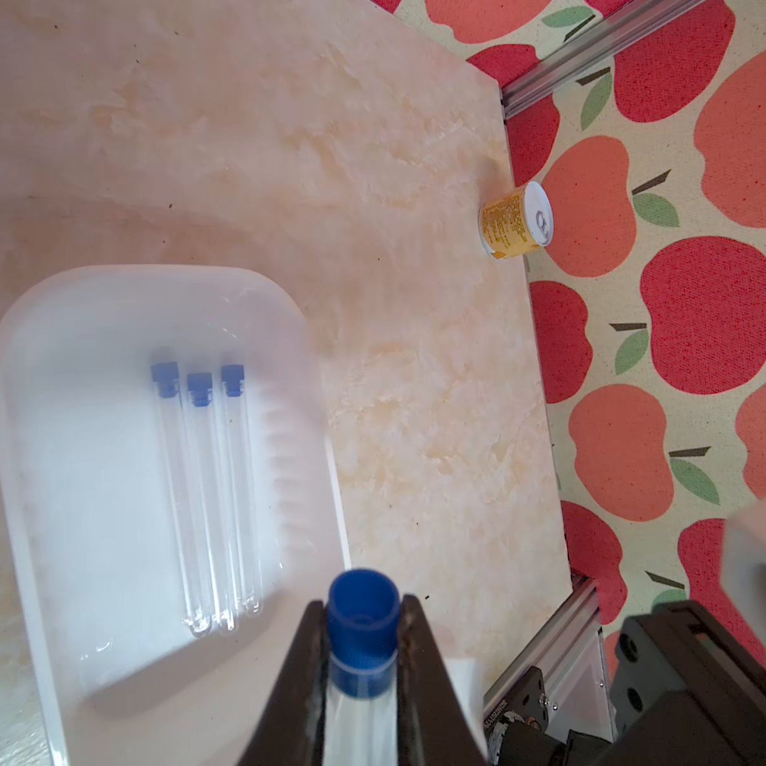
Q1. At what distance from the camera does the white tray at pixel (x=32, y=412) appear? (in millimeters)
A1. 227 mm

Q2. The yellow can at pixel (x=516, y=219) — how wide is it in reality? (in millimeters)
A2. 95 mm

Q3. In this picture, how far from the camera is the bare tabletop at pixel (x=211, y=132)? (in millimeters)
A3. 316 mm

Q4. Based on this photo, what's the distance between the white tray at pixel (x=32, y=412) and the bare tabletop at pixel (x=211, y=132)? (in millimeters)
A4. 216 mm

